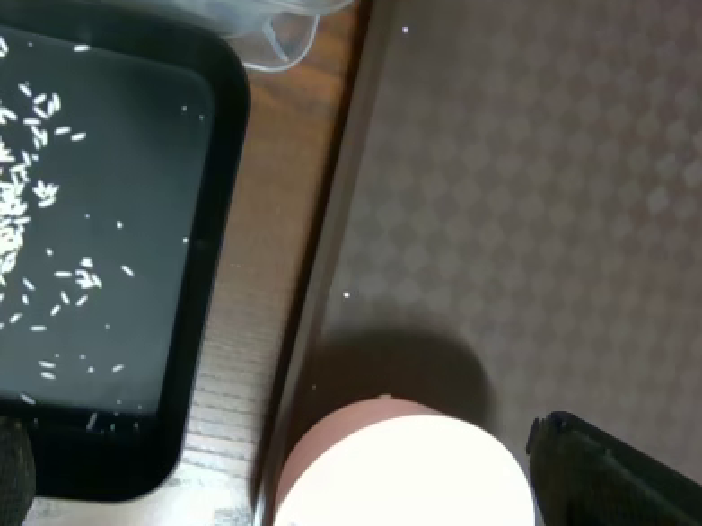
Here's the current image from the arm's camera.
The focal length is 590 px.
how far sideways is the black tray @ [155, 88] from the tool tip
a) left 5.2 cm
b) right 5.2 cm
a) left 5.2 cm
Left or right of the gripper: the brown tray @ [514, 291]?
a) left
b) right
b) right
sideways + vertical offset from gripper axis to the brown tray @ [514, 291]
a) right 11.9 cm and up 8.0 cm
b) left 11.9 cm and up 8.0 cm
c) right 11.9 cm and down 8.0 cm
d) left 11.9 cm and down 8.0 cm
c) right 11.9 cm and down 8.0 cm
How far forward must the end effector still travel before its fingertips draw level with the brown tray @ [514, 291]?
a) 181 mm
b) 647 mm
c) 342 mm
a) 181 mm
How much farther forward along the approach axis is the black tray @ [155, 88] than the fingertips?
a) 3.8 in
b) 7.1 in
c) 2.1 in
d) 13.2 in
b) 7.1 in
